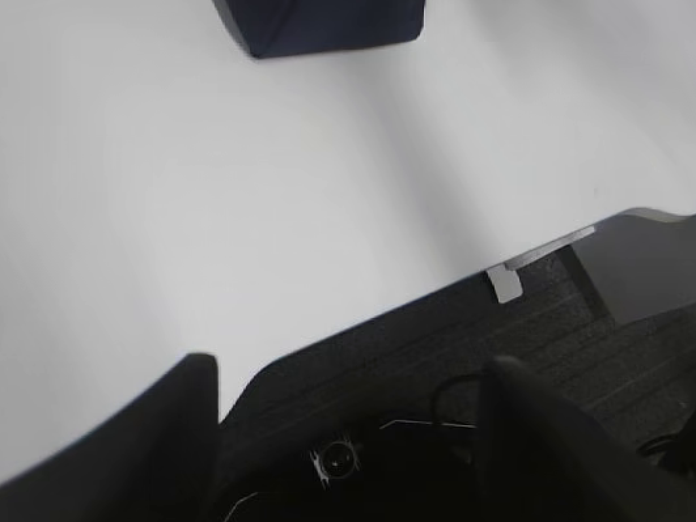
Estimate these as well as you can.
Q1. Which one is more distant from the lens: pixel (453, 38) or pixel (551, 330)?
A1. My answer is pixel (551, 330).

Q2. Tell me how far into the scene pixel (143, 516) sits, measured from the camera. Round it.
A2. About 9 cm from the camera.

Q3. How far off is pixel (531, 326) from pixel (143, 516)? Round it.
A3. I get 118 cm.

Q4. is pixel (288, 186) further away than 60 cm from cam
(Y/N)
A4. N

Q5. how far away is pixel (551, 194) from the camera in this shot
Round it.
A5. Its depth is about 46 cm.

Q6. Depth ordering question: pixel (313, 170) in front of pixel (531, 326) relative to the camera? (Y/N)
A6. Y

